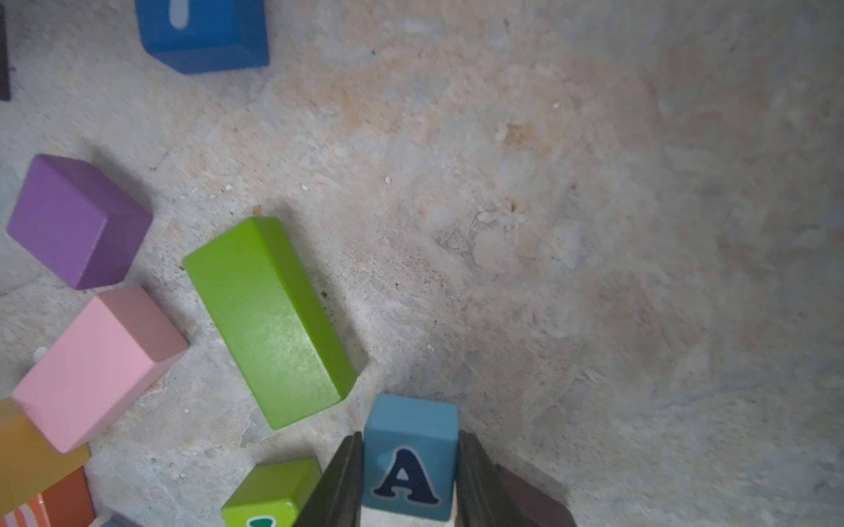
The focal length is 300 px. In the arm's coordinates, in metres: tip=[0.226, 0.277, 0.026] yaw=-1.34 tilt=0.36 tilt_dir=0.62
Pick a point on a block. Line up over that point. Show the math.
Block: at (412, 417)
Spot straight below the gripper: (412, 445)
Offset right in the image ≈ 0.001 m
Offset up in the image ≈ 0.011 m
Image right, in the arm's axes = (cos(yaw), sin(yaw)) = (cos(-1.34), sin(-1.34)) = (0.229, -0.973)
Image up, in the arm's axes = (-sin(yaw), cos(yaw)) = (0.973, 0.229)
Move = offset right * image right + offset up * image up = 0.001 * (0.229, -0.973) + 0.011 * (0.973, 0.229) = (0.011, 0.002) m
Goal = tip + move = (0.226, 0.277) + (0.011, 0.002) = (0.237, 0.279) m
Length of the move = sqrt(0.011^2 + 0.002^2) = 0.011 m
Lined up before the move (within 0.02 m)? 0.011 < 0.02, so yes
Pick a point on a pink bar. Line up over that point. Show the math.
Pink bar: at (95, 365)
Spot straight below the gripper: (412, 445)
Offset right in the image ≈ -0.117 m
Offset up in the image ≈ 0.018 m
Image right, in the arm's axes = (cos(yaw), sin(yaw)) = (cos(-1.34), sin(-1.34)) = (0.229, -0.973)
Image up, in the arm's axes = (-sin(yaw), cos(yaw)) = (0.973, 0.229)
Move = offset right * image right + offset up * image up = -0.117 * (0.229, -0.973) + 0.018 * (0.973, 0.229) = (-0.009, 0.118) m
Goal = tip + move = (0.226, 0.277) + (-0.009, 0.118) = (0.217, 0.395) m
Length of the move = sqrt((-0.009)^2 + 0.118^2) = 0.118 m
Lined up before the move (within 0.02 m)? 0.118 >= 0.02, so no
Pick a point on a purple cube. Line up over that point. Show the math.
Purple cube: at (78, 219)
Spot straight below the gripper: (412, 445)
Offset right in the image ≈ -0.112 m
Offset up in the image ≈ 0.067 m
Image right, in the arm's axes = (cos(yaw), sin(yaw)) = (cos(-1.34), sin(-1.34)) = (0.229, -0.973)
Image up, in the arm's axes = (-sin(yaw), cos(yaw)) = (0.973, 0.229)
Move = offset right * image right + offset up * image up = -0.112 * (0.229, -0.973) + 0.067 * (0.973, 0.229) = (0.040, 0.124) m
Goal = tip + move = (0.226, 0.277) + (0.040, 0.124) = (0.266, 0.401) m
Length of the move = sqrt(0.040^2 + 0.124^2) = 0.130 m
Lined up before the move (within 0.02 m)? 0.130 >= 0.02, so no
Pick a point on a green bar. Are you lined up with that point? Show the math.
Green bar: at (269, 319)
Spot straight below the gripper: (412, 445)
Offset right in the image ≈ -0.046 m
Offset up in the image ≈ 0.037 m
Image right, in the arm's axes = (cos(yaw), sin(yaw)) = (cos(-1.34), sin(-1.34)) = (0.229, -0.973)
Image up, in the arm's axes = (-sin(yaw), cos(yaw)) = (0.973, 0.229)
Move = offset right * image right + offset up * image up = -0.046 * (0.229, -0.973) + 0.037 * (0.973, 0.229) = (0.025, 0.053) m
Goal = tip + move = (0.226, 0.277) + (0.025, 0.053) = (0.251, 0.330) m
Length of the move = sqrt(0.025^2 + 0.053^2) = 0.059 m
Lined up (within 0.02 m)? 0.059 >= 0.02, so no
